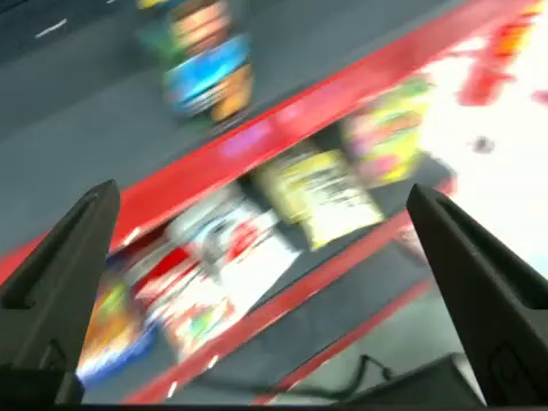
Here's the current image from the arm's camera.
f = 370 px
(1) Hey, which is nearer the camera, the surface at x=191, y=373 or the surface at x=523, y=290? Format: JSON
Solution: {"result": "surface at x=523, y=290"}
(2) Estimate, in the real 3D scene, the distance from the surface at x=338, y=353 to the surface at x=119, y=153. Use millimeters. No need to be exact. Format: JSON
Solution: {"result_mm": 961}
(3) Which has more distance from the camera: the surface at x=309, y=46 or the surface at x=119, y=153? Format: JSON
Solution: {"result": "surface at x=309, y=46"}
